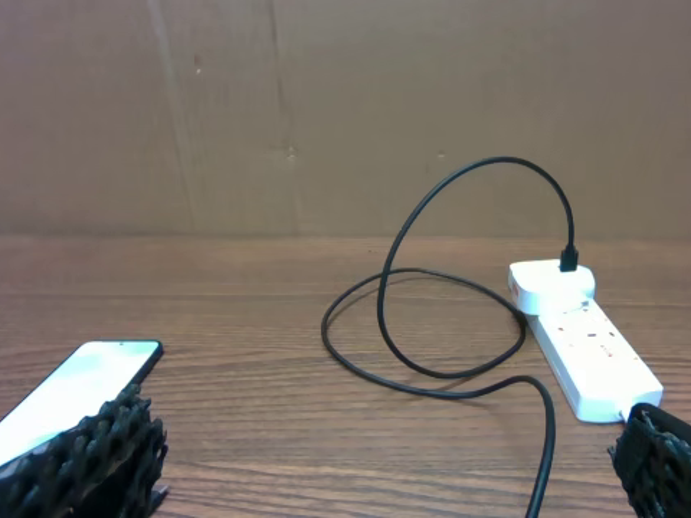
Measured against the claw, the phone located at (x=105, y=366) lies left.
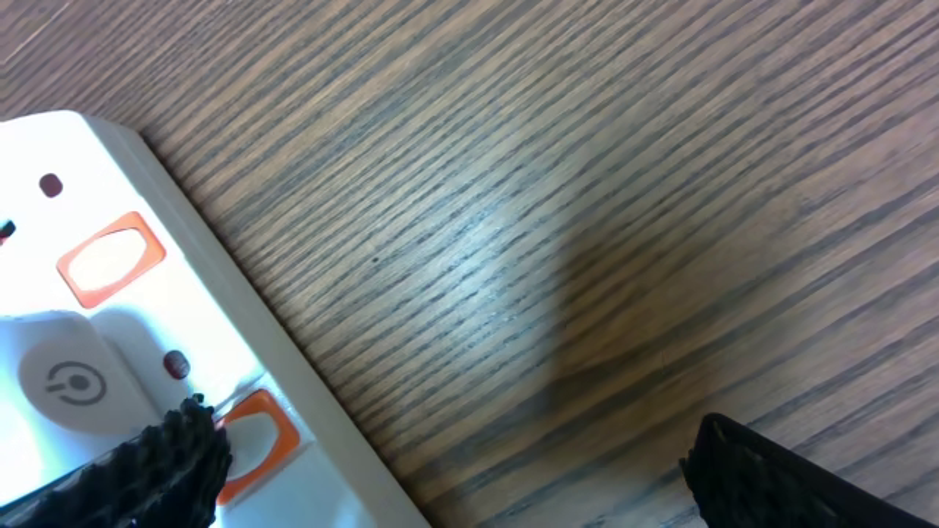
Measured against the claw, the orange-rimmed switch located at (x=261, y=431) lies left.
